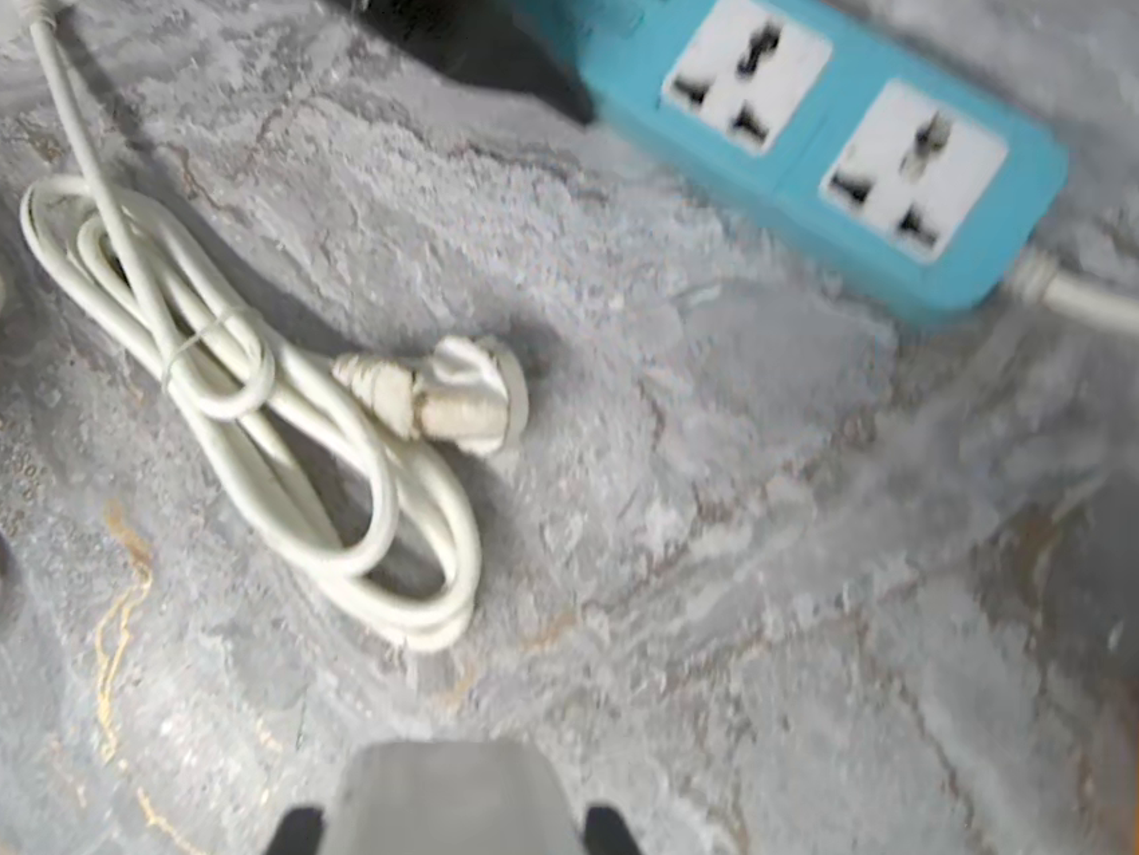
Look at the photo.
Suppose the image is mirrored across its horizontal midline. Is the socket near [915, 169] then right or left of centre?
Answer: Right
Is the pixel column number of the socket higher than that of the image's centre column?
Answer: Yes
